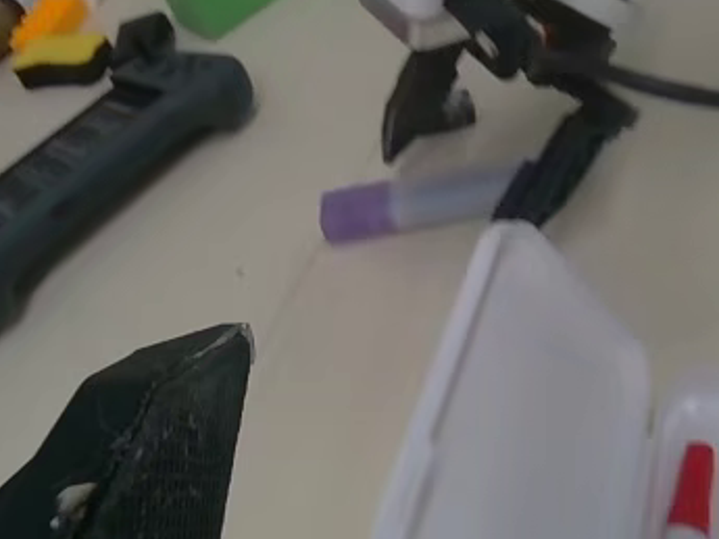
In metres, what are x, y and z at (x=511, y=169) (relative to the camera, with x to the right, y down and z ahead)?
(0.079, -0.052, 0.421)

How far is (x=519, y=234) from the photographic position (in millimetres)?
272

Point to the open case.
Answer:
[509, 463]

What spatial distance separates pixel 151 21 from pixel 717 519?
22.90 inches

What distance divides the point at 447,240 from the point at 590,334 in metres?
0.144

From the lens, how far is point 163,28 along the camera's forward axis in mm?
690

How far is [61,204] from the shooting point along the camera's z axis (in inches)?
20.70

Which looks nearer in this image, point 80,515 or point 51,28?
point 80,515

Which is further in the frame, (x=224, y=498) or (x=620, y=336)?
(x=620, y=336)

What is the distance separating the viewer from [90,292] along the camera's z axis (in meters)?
0.512

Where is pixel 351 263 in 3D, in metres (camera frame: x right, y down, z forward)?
(-0.003, -0.003, 0.445)

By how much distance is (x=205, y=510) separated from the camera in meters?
0.087

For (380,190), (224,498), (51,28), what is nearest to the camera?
(224,498)

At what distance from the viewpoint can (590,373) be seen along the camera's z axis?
0.291m

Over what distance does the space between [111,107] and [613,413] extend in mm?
427

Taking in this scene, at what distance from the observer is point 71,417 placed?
7.7 centimetres

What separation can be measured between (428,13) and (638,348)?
0.152 m

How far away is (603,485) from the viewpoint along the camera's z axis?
0.284 metres
